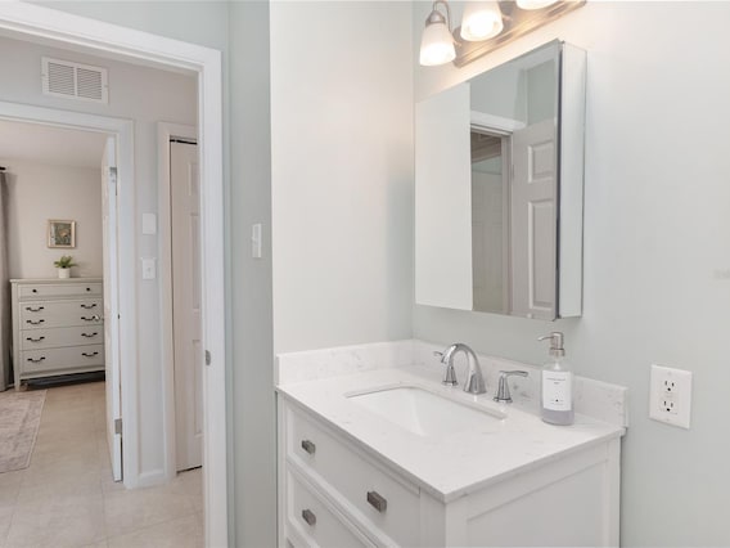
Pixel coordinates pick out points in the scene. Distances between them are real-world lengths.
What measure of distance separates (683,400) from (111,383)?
2794mm

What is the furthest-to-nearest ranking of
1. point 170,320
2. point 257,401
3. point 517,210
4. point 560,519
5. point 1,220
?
1. point 1,220
2. point 170,320
3. point 257,401
4. point 517,210
5. point 560,519

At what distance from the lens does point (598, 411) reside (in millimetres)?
1130

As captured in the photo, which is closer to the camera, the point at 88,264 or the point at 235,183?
the point at 235,183

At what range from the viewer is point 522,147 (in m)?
1.24

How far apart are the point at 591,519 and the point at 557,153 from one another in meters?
0.84

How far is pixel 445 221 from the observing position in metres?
1.50

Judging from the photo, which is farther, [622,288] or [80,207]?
[80,207]

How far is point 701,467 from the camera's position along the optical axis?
0.97 meters

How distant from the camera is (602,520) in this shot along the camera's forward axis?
1.08 metres

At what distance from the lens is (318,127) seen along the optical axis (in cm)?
150

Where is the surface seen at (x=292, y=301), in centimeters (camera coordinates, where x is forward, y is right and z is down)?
(145, -23, 9)

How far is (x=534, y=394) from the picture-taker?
127cm

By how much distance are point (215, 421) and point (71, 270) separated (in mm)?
4112

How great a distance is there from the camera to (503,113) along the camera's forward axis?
4.26 feet

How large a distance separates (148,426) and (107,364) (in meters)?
0.62

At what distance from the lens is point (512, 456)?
3.08 feet

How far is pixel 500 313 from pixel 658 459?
0.48 metres

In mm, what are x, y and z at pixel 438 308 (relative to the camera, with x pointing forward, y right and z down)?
(1613, 253, 117)

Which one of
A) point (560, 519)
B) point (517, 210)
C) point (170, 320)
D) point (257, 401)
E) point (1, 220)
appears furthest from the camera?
point (1, 220)

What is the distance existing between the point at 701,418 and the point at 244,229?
1344mm

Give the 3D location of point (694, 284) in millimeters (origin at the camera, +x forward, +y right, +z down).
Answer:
(967, 665, 22)

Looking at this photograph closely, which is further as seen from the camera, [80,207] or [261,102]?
[80,207]
